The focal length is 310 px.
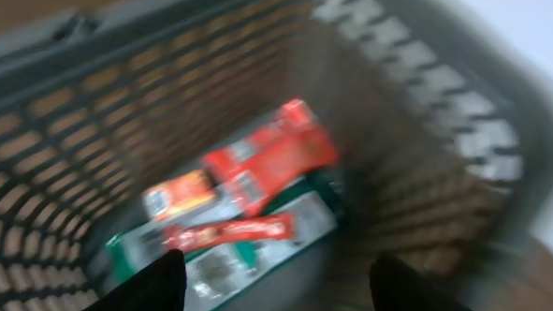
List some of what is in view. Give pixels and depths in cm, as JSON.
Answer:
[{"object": "red bar", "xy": [228, 234], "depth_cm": 37.3}, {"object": "green-white box", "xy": [301, 225], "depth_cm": 40.9}]

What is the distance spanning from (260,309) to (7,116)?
12.18 inches

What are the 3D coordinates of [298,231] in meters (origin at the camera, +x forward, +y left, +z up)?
(0.404, -0.029, -0.102)

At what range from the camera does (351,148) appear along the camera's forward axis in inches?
17.27

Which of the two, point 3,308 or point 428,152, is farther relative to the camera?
point 428,152

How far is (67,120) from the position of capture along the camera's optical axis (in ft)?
0.760

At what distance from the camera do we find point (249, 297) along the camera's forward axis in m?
0.363

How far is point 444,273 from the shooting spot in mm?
211

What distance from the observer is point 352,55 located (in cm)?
36.3

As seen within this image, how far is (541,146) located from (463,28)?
119 mm

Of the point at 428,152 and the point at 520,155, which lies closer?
the point at 520,155

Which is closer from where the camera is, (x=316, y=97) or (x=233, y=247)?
(x=233, y=247)

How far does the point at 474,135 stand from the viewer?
28.7cm

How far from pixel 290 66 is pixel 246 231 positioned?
225 mm

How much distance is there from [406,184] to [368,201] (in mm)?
74

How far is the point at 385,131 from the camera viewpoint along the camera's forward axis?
38.1 cm

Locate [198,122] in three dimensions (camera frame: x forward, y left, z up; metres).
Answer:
(0.362, 0.092, 0.039)

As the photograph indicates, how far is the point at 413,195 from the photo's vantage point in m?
0.367
